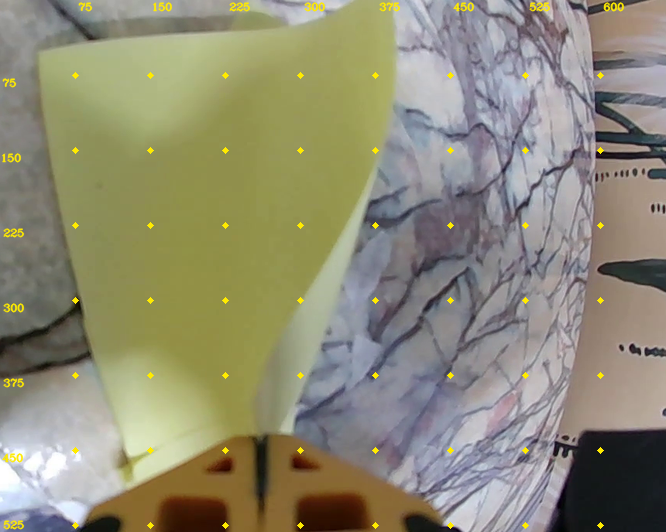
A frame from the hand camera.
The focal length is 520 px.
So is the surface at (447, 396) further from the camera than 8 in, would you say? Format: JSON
{"result": true}
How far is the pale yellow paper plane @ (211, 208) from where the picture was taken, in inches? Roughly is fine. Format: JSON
{"result_in": 5}
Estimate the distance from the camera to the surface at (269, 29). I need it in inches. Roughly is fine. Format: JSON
{"result_in": 5}
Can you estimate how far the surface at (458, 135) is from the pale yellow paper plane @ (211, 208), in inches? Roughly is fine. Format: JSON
{"result_in": 6}
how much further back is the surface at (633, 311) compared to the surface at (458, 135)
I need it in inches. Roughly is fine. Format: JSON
{"result_in": 15}
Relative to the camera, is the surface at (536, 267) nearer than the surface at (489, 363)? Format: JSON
{"result": false}
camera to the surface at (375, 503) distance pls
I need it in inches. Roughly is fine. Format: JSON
{"result_in": 3}
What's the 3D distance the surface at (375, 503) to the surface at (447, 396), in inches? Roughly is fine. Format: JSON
{"result_in": 8}
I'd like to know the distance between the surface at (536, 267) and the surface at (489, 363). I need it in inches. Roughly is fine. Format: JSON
{"result_in": 4}
